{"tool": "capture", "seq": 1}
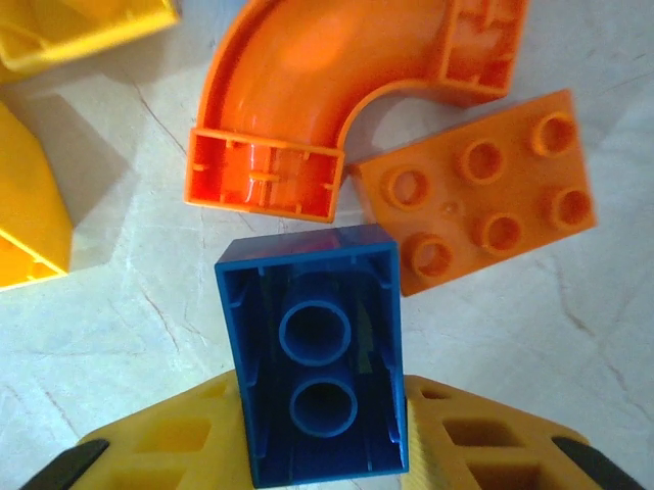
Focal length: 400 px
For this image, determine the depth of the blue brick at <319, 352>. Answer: The blue brick at <319, 352> appears at a camera distance of 79 mm.
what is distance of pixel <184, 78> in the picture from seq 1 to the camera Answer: The camera is separated from pixel <184, 78> in the picture from seq 1 by 94 mm.
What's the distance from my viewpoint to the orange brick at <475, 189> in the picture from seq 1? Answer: From the lens, the orange brick at <475, 189> in the picture from seq 1 is about 85 mm away.
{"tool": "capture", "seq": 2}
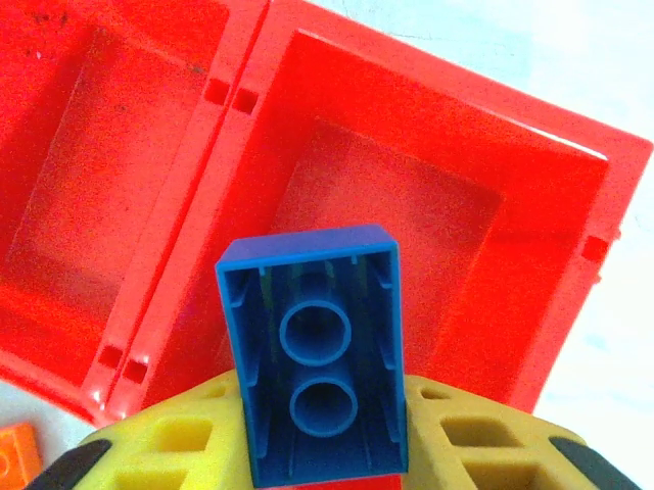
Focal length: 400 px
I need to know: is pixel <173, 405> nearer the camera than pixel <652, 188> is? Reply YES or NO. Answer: YES
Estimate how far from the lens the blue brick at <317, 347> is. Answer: The estimated depth of the blue brick at <317, 347> from the camera is 81 mm.
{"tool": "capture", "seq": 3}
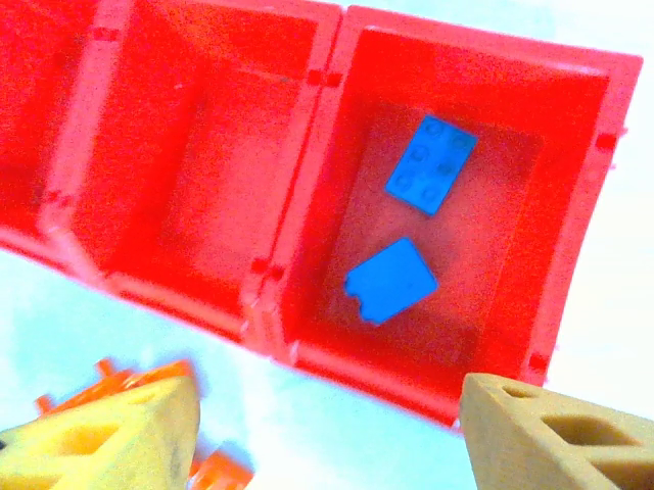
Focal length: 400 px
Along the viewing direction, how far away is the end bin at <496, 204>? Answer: Relative to the camera, the end bin at <496, 204> sits at a depth of 231 mm.
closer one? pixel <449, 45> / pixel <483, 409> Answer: Comparing pixel <449, 45> and pixel <483, 409>, the smaller distance from the camera belongs to pixel <483, 409>.
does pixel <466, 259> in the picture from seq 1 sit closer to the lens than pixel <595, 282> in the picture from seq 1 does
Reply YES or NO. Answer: YES
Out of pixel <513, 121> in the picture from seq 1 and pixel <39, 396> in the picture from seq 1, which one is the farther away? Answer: Of pixel <513, 121> in the picture from seq 1 and pixel <39, 396> in the picture from seq 1, the more distant from the viewpoint is pixel <39, 396> in the picture from seq 1.
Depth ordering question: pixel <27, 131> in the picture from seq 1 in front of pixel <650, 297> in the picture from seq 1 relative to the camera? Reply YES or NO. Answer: YES
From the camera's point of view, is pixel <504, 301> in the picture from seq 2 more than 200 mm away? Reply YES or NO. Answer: NO
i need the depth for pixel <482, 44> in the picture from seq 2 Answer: The depth of pixel <482, 44> in the picture from seq 2 is 191 mm.
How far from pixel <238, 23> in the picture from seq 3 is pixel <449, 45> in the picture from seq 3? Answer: The real-world distance between pixel <449, 45> in the picture from seq 3 and pixel <238, 23> in the picture from seq 3 is approximately 107 mm.
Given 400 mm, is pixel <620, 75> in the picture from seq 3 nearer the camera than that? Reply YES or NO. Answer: YES
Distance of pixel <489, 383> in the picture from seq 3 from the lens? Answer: The distance between the lens and pixel <489, 383> in the picture from seq 3 is 83 mm.
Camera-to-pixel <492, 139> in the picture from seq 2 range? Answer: Looking through the camera, pixel <492, 139> in the picture from seq 2 is about 133 mm away.
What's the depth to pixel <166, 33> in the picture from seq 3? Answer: The distance between the lens and pixel <166, 33> in the picture from seq 3 is 225 mm.
